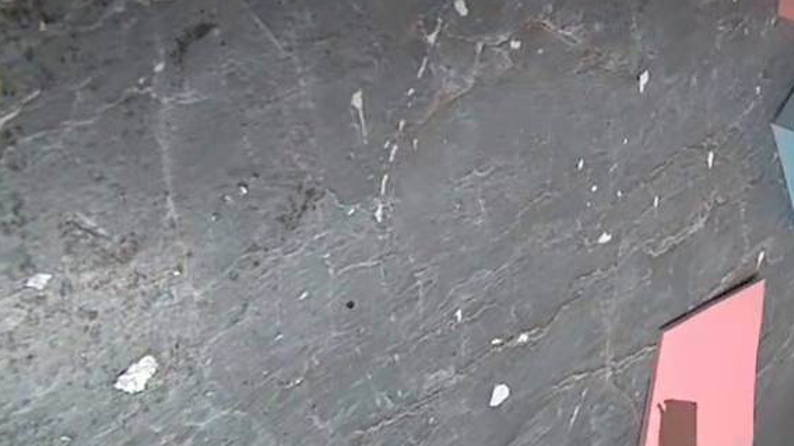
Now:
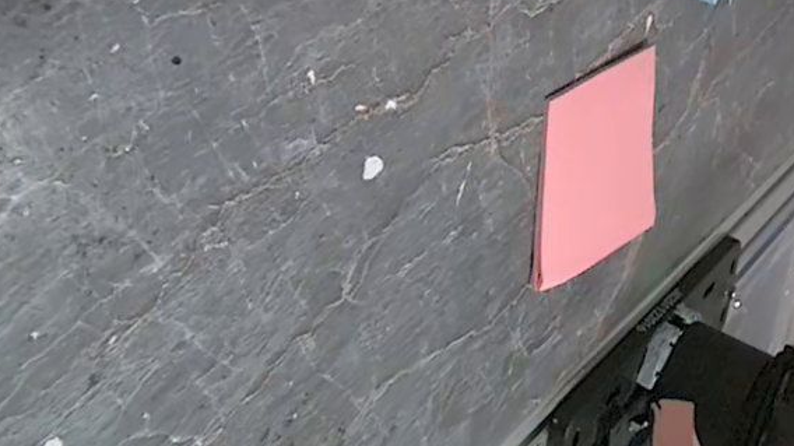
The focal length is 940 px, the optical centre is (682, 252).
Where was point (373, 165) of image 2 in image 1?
[500, 393]
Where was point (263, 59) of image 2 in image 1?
[421, 301]
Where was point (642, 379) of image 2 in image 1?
out of view
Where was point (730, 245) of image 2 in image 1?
out of view
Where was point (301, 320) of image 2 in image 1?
out of view
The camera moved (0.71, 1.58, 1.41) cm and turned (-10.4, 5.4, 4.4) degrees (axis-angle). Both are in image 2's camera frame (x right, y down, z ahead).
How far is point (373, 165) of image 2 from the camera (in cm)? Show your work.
Same point in image 1: (500, 393)
Lens distortion: small, but non-square pixels can throw off triangulation
Estimated depth ≈ 25.3 cm
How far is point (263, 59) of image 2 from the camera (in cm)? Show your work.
Same point in image 1: (421, 301)
Lens distortion: small, but non-square pixels can throw off triangulation
Estimated depth ≈ 20.8 cm
